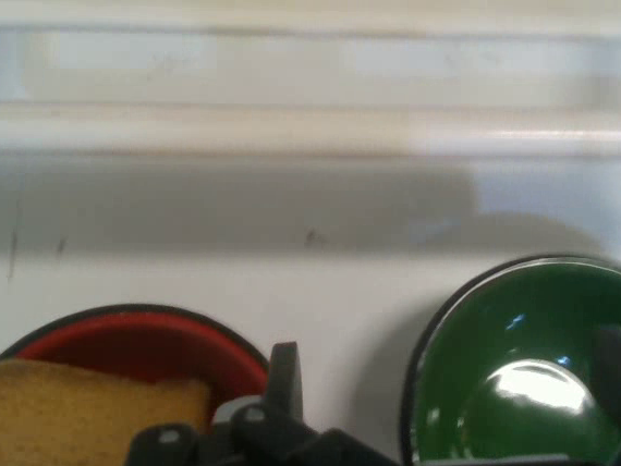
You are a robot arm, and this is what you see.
Input: How far does the camera sit from the green bowl at [539, 363]? Measure in m. Number only.
Output: 0.344
Input: How far away from the viewer does the point at [446, 178] sit? Measure in m. Number only.
Output: 0.374
Input: How much further from the camera does the point at [142, 172] appear to be than the bread at [83, 428]? Measure in m. Number only.
Output: 0.091
Input: Work out how far the point at [22, 264] is from the camera's viewpoint. Measure in m. Number only.
Output: 0.347
